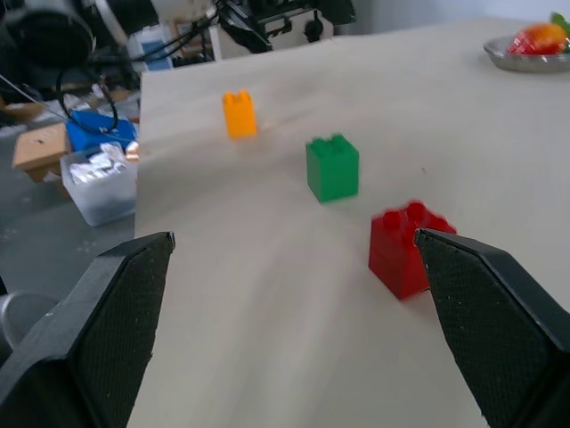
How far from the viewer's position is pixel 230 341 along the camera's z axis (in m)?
0.18

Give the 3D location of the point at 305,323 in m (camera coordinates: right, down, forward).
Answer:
(0.014, 0.057, 0.181)

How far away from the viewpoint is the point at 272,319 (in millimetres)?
185

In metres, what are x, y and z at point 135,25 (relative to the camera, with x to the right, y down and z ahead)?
(-0.136, -0.177, 0.332)

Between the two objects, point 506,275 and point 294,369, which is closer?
point 506,275

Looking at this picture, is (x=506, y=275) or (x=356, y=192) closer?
(x=506, y=275)

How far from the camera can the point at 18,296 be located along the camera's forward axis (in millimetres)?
361

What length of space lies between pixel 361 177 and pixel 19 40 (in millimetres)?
314

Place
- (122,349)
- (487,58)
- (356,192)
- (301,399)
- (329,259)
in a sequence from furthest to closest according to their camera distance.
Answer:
(487,58) → (356,192) → (329,259) → (301,399) → (122,349)

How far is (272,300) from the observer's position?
0.644 feet

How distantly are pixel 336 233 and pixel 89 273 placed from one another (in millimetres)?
186

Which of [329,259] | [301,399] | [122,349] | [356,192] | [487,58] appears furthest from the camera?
[487,58]

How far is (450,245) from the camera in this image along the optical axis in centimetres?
8.5

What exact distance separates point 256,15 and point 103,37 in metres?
0.16

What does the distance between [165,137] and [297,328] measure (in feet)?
1.02

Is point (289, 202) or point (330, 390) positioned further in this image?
point (289, 202)

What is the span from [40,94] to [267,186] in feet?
0.88

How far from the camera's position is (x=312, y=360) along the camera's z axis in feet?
0.54

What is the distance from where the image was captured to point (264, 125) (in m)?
0.41

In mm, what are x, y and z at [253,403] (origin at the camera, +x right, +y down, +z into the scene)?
(-11, 82, 150)

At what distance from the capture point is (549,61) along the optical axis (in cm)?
45.1

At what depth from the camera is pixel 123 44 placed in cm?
34.3
